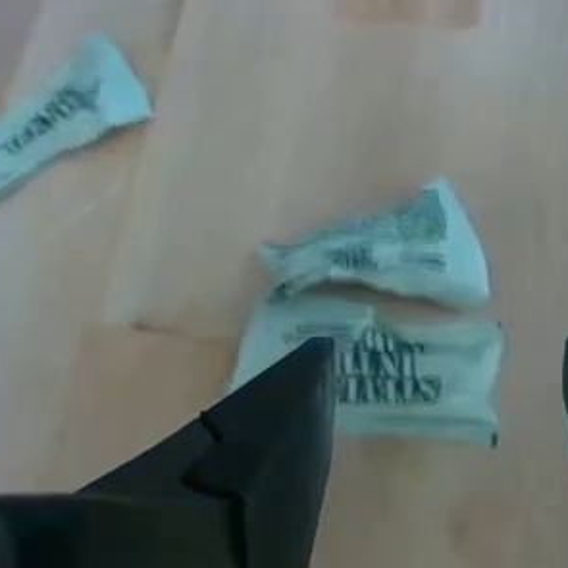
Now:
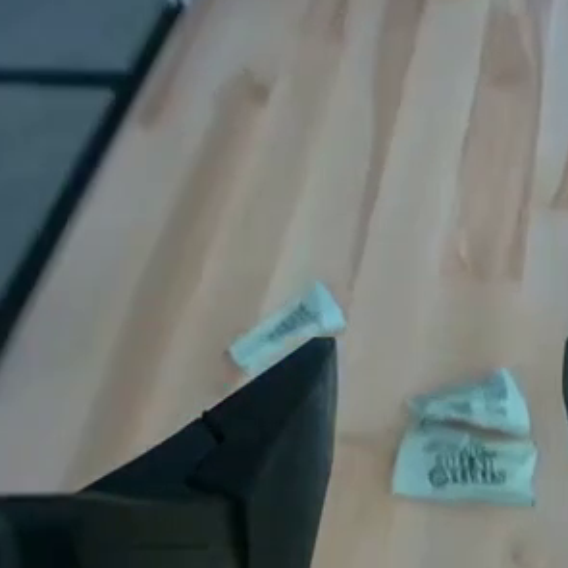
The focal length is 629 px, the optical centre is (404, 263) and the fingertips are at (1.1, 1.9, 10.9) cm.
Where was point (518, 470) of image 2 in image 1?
[466, 376]
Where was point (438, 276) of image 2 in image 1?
[328, 20]
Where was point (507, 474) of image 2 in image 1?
[444, 384]
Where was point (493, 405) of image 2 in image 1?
[418, 250]
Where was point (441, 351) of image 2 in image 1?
[326, 157]
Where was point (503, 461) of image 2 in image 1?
[436, 359]
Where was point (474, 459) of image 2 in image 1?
[381, 357]
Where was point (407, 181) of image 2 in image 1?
out of view
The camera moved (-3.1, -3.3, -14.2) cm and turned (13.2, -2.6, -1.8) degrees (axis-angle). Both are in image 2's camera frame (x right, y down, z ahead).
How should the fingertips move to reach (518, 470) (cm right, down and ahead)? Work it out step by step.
Same point in image 1: (466, 376)
Lens distortion: small
Corrected for the turn = (466, 376) rotated by (-13.2, 2.6, 1.8) degrees = (494, 539)
Disparity in y = 539 - 470 = 69 px
Pixels from centre = 539 - 263 = 276 px
Depth = (focal length * move down - pixels from centre * move ahead) / disparity = (629 * (-3.3) - 276 * (-14.2)) / 69 = (-2075.7 - (-3919.2)) / 69 = 1843.5 / 69 = 26.7 cm
Right of the camera = (x - centre x) * depth / focal length = (518 - 404) * 26.7 / 629 = 4.8 cm
Down from the camera = (y - centre y) * depth / focal length = (470 - 263) * 26.7 / 629 = 8.8 cm
Offset = (right, down, depth) - fingertips = (4.8, 8.8, 26.7) - (1.1, 1.9, 10.9) = (3.7, 6.9, 15.8) cm
If I closed now, would that point be between the fingertips? no
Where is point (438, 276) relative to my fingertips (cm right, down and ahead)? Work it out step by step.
Same point in image 1: (328, 20)
Lens distortion: small
Corrected for the turn = (328, 20) rotated by (-13.2, 2.6, 1.8) degrees = (366, 174)
Disparity in y = 174 - 276 = -102 px
Pixels from centre = 174 - 263 = -89 px
Depth = (focal length * move down - pixels from centre * move ahead) / disparity = (629 * (-3.3) - (-89) * (-14.2)) / (-102) = (-2075.7 - 1263.8) / (-102) = -3339.5 / (-102) = 32.7 cm
Right of the camera = (x - centre x) * depth / focal length = (438 - 404) * 32.7 / 629 = 1.8 cm
Down from the camera = (y - centre y) * depth / focal length = (276 - 263) * 32.7 / 629 = 0.7 cm
Offset = (right, down, depth) - fingertips = (1.8, 0.7, 32.7) - (1.1, 1.9, 10.9) = (0.7, -1.2, 21.8) cm
If I closed now, would that point be between the fingertips? no
